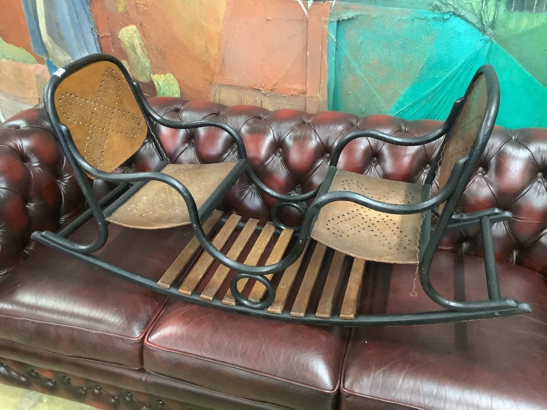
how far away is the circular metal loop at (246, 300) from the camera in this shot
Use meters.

1.28 metres

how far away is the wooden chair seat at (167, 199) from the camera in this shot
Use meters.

1.42 metres

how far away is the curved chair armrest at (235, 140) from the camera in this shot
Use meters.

1.48 metres

